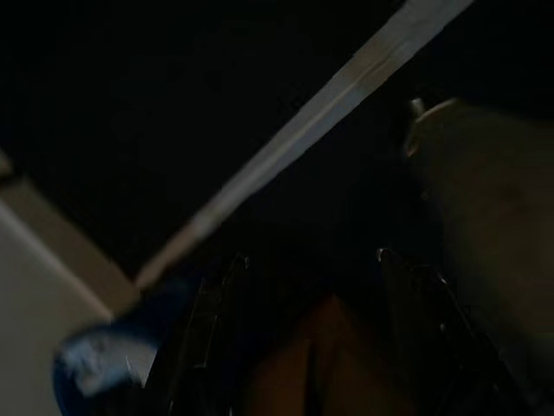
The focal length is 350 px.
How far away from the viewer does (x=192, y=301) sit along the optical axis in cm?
8.2

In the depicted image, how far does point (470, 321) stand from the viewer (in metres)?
0.076

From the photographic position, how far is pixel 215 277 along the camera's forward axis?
0.292ft

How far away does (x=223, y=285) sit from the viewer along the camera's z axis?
86mm

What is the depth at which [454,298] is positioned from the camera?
8.1 centimetres

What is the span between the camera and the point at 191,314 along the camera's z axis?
0.078 meters

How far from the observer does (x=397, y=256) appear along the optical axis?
0.321 feet

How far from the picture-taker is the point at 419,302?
0.269 ft

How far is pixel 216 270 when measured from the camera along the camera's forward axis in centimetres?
9.2
